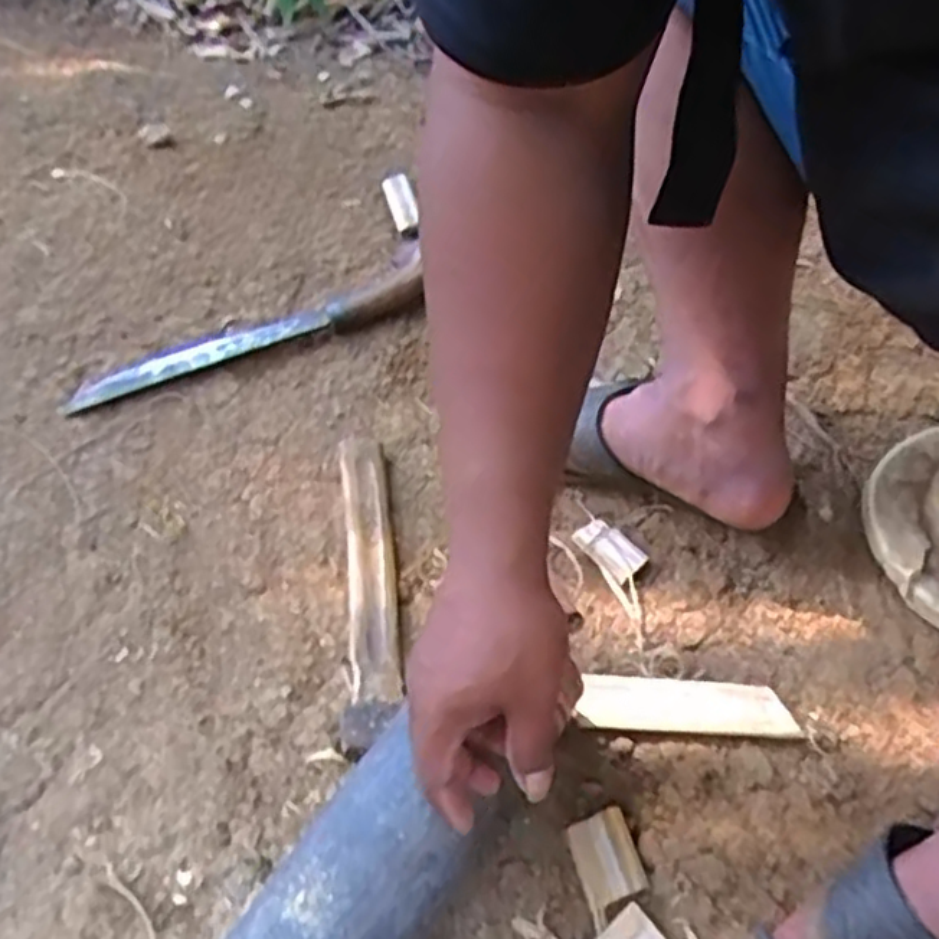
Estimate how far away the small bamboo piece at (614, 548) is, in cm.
68.8
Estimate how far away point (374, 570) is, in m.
0.677
